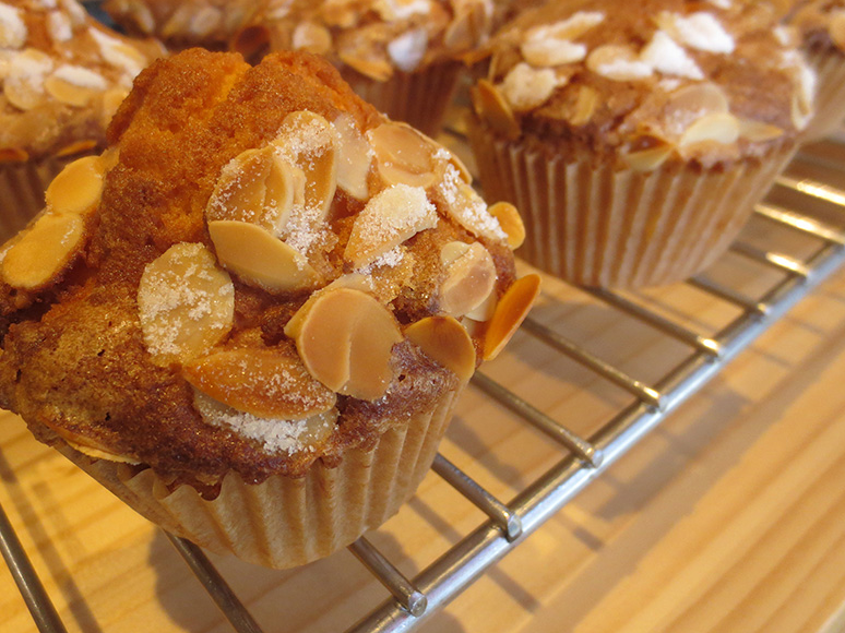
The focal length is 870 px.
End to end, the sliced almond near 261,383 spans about 0.8 inches.
